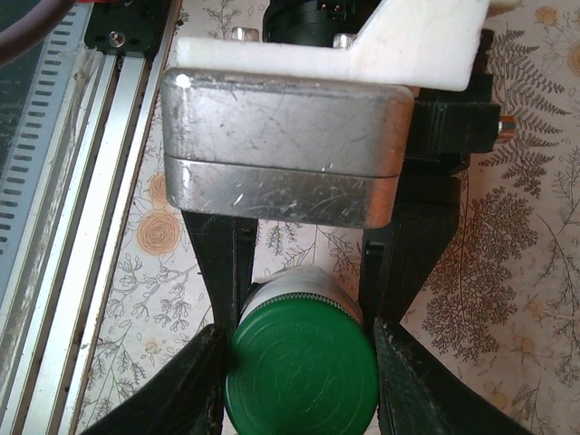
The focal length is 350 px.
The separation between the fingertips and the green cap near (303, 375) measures 1.0 cm.
